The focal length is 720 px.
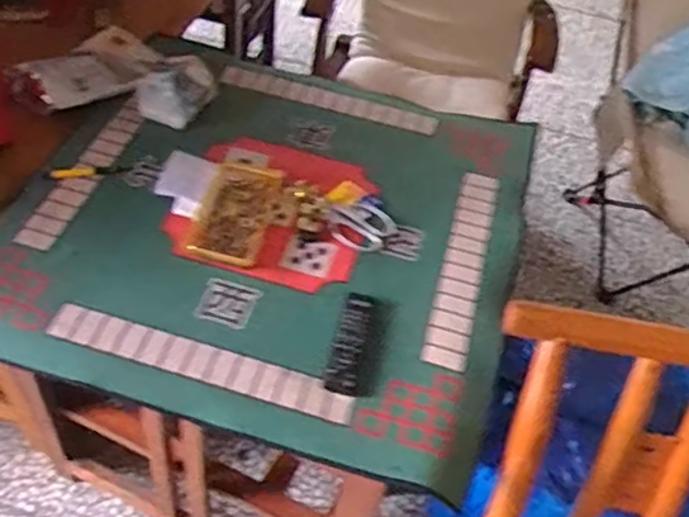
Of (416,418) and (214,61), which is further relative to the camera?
(214,61)

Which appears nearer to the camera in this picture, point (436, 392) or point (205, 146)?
point (436, 392)

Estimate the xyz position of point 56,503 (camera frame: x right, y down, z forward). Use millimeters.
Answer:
(-594, 505, 1455)

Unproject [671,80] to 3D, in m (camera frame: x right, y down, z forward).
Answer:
(0.736, -0.401, 1.652)

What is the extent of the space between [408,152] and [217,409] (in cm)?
58.4

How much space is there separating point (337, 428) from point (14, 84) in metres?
0.884

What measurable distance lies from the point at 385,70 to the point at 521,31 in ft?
1.168

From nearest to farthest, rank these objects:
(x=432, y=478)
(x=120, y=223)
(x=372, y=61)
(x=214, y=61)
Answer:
(x=432, y=478) → (x=120, y=223) → (x=372, y=61) → (x=214, y=61)

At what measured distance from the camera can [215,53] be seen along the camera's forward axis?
197.7 centimetres

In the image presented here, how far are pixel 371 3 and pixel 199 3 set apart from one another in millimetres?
460

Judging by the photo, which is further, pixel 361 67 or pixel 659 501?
pixel 361 67

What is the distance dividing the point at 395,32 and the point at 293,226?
0.882 m

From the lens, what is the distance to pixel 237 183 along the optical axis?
114.1 cm

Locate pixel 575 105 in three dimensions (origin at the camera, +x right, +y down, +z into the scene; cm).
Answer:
(76.6, -50.7, 242.1)

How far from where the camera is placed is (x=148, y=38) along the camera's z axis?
1.509 metres

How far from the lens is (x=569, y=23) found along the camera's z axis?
105.70 inches

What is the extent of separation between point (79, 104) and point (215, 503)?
2.732 ft

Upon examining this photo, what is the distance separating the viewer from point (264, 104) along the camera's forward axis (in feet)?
4.102

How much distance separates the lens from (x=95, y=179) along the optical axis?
1.172 meters

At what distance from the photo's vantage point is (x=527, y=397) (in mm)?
939

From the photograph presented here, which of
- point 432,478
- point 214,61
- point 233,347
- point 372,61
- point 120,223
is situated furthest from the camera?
point 214,61

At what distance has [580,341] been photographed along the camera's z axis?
0.935 m

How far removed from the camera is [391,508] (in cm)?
153.7
